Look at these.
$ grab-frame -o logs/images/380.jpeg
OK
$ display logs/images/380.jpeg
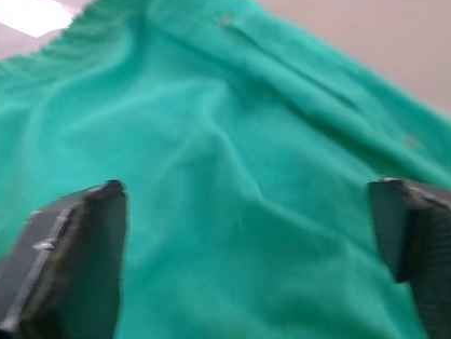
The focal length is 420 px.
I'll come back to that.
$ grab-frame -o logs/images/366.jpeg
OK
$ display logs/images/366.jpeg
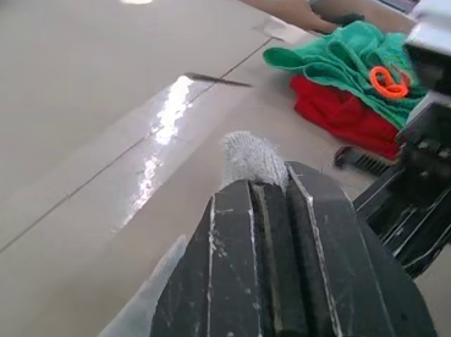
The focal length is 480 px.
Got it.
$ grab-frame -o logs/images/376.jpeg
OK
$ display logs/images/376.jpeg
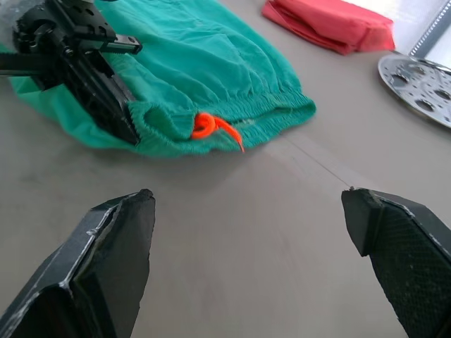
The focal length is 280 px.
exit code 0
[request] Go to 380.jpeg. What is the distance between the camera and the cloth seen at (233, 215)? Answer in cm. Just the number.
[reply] 17.0
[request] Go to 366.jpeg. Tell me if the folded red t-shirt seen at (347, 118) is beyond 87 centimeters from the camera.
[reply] No.
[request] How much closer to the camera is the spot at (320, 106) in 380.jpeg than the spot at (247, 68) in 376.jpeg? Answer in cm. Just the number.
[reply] 7.8
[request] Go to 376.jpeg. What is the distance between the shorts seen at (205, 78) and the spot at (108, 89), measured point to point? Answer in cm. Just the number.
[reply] 10.9
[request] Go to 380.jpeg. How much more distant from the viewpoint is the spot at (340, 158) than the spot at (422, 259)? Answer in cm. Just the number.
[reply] 9.5
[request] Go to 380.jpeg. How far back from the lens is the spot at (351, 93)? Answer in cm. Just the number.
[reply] 19.7
